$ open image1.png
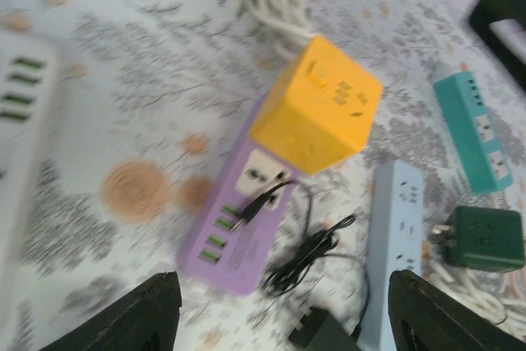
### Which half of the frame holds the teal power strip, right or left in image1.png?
right

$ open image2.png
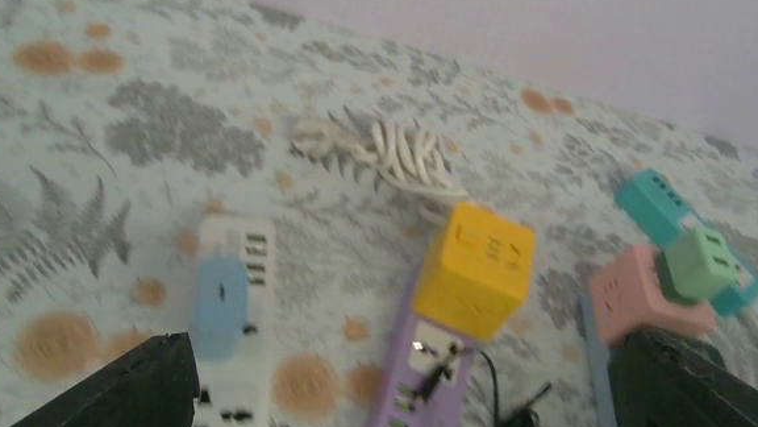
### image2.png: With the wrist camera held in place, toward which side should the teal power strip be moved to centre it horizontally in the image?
left

